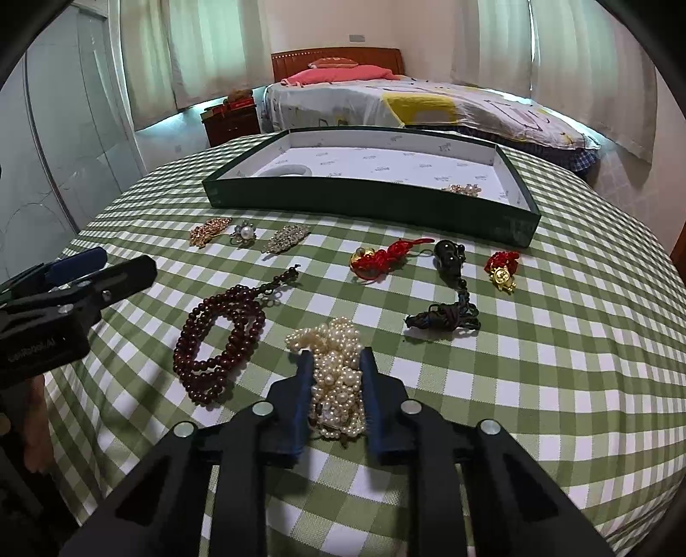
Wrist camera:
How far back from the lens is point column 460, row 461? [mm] 61mm
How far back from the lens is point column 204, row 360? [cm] 13.1cm
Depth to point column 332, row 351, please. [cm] 12.6cm
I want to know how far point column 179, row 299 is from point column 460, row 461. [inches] 7.8in
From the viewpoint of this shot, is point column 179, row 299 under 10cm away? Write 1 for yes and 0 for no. 0
